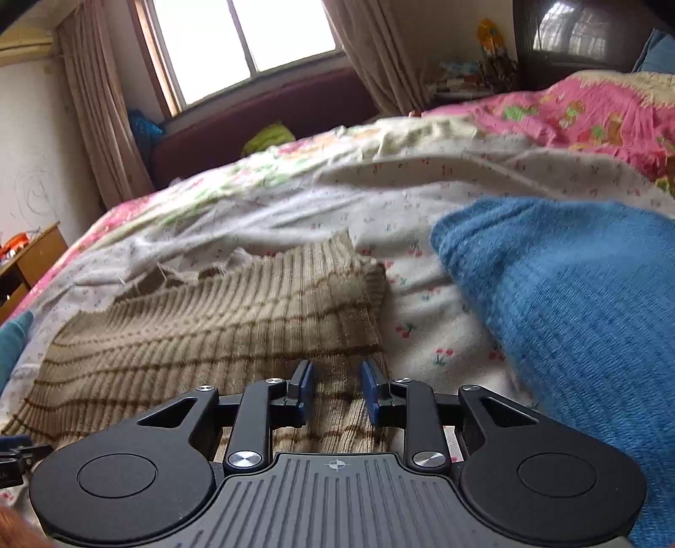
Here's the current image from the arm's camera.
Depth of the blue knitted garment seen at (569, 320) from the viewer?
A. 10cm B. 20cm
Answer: A. 10cm
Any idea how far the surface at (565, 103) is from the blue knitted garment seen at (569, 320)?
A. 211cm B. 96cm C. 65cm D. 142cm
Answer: C. 65cm
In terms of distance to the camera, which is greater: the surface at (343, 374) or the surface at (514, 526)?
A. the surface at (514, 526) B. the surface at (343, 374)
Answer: B. the surface at (343, 374)
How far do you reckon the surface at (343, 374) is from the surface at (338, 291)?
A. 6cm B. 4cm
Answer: A. 6cm
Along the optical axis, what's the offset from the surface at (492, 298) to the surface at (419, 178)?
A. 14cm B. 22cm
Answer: B. 22cm
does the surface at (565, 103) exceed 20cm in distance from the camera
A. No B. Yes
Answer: B. Yes
